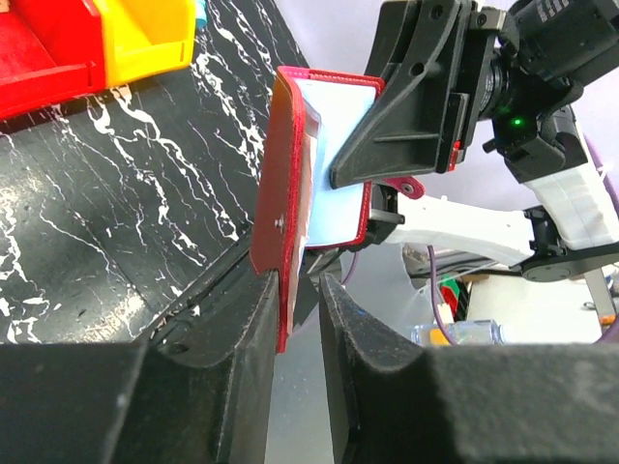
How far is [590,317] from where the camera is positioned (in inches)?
93.60

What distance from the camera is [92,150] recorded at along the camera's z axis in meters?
0.352

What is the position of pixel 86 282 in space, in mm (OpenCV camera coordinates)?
(-185, 41, 321)

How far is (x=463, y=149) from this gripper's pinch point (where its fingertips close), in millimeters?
160

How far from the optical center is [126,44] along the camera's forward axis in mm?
405

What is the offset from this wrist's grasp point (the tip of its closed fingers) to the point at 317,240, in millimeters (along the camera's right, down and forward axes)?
(11, -15, 79)

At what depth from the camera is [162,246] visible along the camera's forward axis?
0.385 meters

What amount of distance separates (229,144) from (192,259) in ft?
0.553

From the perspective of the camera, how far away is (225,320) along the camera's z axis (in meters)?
0.093

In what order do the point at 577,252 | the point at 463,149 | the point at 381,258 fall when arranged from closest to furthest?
the point at 463,149, the point at 577,252, the point at 381,258

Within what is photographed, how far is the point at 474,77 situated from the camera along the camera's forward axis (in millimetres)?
228

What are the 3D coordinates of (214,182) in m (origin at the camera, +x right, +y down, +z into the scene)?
(-0.106, -0.064, 0.457)

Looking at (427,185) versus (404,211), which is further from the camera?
(427,185)

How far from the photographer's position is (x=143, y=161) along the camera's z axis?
1.283 ft

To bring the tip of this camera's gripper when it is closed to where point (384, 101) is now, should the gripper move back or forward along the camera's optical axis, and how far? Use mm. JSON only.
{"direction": "forward", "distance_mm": 66}

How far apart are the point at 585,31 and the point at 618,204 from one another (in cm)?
27.7

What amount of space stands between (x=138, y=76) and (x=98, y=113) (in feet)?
0.176

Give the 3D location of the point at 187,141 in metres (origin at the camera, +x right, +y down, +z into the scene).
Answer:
(-0.134, -0.109, 0.440)

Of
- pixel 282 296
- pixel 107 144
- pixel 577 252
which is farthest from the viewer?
pixel 577 252

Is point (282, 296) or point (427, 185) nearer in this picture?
point (282, 296)

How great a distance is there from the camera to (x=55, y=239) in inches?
12.24

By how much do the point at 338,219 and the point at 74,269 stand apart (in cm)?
23.4

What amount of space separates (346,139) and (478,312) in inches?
122.69

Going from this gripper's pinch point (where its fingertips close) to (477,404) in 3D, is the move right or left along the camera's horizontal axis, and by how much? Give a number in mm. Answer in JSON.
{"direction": "right", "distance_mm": 17}

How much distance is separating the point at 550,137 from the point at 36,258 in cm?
42.1

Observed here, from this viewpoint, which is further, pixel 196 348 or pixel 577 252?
pixel 577 252

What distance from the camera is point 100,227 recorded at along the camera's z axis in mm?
341
